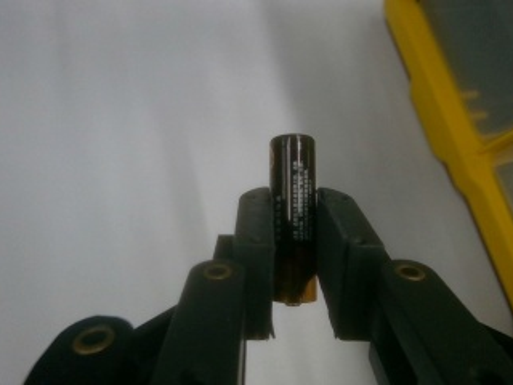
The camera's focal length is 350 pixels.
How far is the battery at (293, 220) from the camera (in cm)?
9.2
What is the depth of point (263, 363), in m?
0.18
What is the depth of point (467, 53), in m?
0.21
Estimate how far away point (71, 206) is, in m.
0.19
